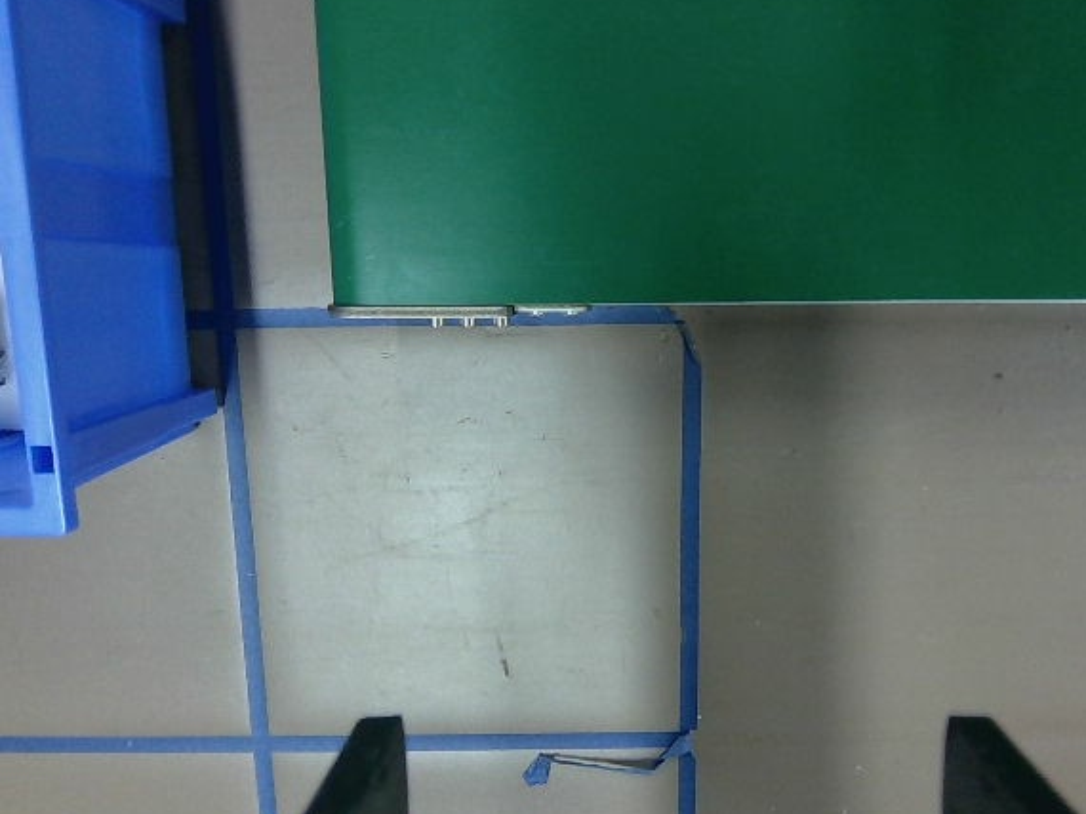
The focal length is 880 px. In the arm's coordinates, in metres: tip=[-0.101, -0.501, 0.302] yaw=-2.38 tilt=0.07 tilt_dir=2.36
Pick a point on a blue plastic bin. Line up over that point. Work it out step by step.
Blue plastic bin: at (96, 342)
Where the gripper would land: (636, 421)
Offset right in the image ≈ -0.225 m
Offset up in the image ≈ 0.053 m
Image right, in the arm's axes = (cos(yaw), sin(yaw)) = (cos(-2.38), sin(-2.38)) = (-0.724, -0.690)
Image up, in the arm's axes = (-sin(yaw), cos(yaw)) = (0.690, -0.724)
Move = offset right × image right + offset up × image up = -0.225 × (-0.724, -0.690) + 0.053 × (0.690, -0.724) = (0.199, 0.117) m
New position = tip + move = (-0.101, -0.501) + (0.199, 0.117) = (0.098, -0.384) m
Distance to move = √(0.199² + 0.117²) = 0.231 m
Lined up before the move (within 0.02 m)? 0.231 ≥ 0.02, so no
